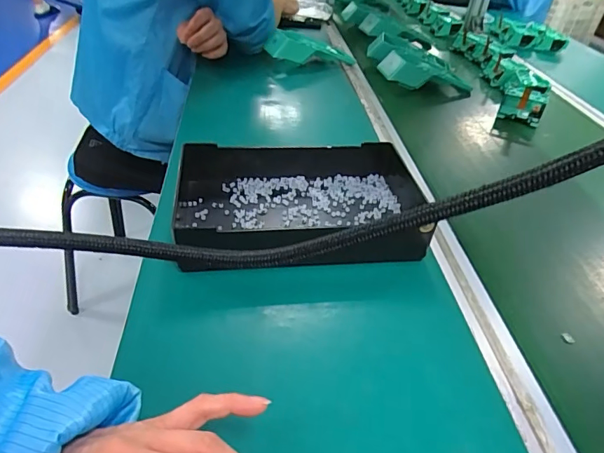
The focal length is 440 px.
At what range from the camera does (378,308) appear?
41.3 cm

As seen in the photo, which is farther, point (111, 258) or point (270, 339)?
point (111, 258)

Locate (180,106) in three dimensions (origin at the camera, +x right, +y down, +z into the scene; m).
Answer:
(-0.240, -0.236, 0.872)

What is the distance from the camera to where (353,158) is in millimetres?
562

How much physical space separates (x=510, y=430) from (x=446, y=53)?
103.6 cm

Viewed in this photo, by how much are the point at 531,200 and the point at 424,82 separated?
30.9 cm

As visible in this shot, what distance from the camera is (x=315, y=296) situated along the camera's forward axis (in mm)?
422

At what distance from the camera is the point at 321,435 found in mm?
319

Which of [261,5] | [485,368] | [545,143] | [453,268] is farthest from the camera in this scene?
[261,5]

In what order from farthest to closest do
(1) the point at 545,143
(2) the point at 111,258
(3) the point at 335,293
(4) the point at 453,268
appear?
(2) the point at 111,258
(1) the point at 545,143
(4) the point at 453,268
(3) the point at 335,293

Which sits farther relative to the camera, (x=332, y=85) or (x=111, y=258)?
(x=111, y=258)

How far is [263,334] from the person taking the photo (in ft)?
1.26

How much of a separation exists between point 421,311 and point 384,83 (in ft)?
2.01

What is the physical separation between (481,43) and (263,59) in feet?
1.86

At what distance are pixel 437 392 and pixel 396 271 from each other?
138 millimetres

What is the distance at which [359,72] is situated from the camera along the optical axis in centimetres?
91.2

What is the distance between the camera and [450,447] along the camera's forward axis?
312 millimetres

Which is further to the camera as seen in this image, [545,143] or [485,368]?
[545,143]

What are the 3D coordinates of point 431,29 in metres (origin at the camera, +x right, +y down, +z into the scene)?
(0.375, -0.567, 1.276)

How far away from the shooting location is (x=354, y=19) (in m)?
1.26

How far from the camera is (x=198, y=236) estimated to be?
40.5 cm

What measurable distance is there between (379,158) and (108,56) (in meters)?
0.63

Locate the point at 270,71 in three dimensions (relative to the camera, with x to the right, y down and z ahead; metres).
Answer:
(-0.063, -0.307, 0.878)
